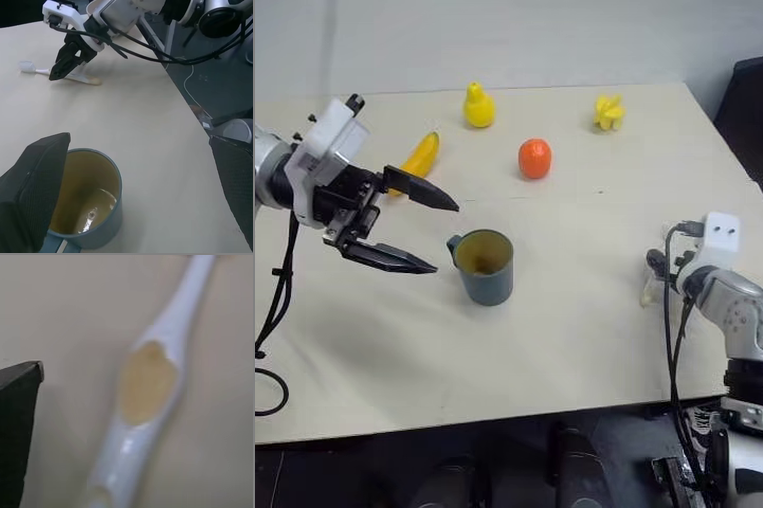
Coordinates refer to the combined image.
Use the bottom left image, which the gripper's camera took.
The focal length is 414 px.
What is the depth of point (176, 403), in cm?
10.2
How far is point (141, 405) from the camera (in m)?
0.09
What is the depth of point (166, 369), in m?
0.10
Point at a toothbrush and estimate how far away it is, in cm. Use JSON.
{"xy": [159, 363], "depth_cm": 9.7}
